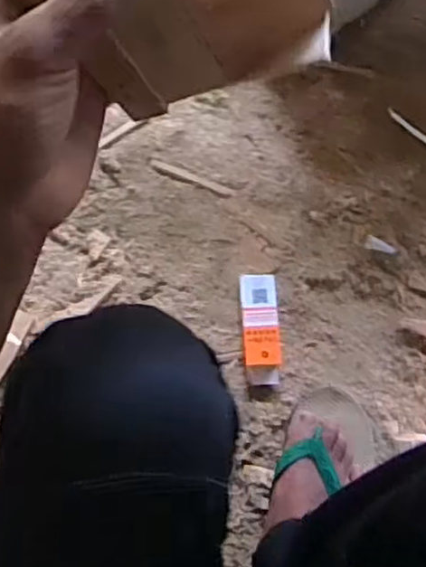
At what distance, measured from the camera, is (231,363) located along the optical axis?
76.1 centimetres

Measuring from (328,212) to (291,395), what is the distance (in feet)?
0.709

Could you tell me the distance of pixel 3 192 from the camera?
0.279m

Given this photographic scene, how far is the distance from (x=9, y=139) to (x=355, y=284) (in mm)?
584

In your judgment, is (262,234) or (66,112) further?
(262,234)

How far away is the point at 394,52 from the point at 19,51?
672 millimetres

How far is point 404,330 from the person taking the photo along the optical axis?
77.2 centimetres

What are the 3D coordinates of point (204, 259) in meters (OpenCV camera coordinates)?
(-0.009, -0.027, 0.785)

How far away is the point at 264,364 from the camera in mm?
756

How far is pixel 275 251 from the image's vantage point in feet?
2.598

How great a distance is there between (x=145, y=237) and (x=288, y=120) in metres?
0.220

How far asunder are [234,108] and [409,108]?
213 mm

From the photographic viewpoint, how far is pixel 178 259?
30.85 inches

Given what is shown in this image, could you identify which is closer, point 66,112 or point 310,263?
point 66,112

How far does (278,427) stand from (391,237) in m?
0.257

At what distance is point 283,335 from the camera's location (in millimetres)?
771

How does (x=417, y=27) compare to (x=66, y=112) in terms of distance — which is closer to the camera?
(x=66, y=112)

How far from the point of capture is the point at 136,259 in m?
0.778

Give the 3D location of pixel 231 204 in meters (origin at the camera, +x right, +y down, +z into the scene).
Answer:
(0.022, -0.089, 0.796)

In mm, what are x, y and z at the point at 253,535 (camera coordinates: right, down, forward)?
(44, 276, 734)

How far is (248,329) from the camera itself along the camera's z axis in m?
0.759
